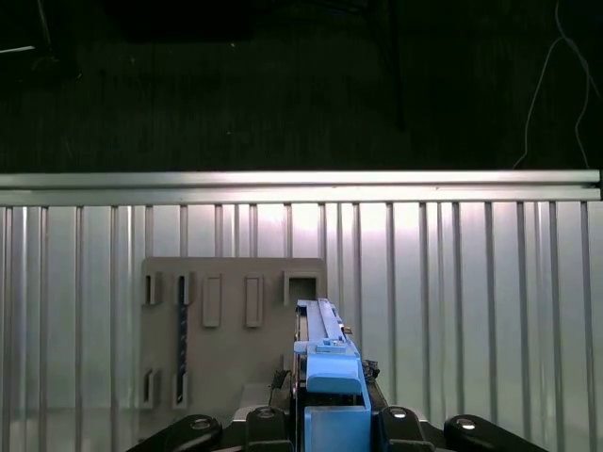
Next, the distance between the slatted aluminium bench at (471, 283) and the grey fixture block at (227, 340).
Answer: roughly 0.9 feet
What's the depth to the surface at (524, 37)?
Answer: I'd estimate 4.3 feet.
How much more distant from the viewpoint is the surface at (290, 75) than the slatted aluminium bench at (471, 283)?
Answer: Roughly 2.7 feet farther from the camera.
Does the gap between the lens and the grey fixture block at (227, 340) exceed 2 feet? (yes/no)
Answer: no
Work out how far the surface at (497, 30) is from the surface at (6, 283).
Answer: Straight line: 5.1 feet.
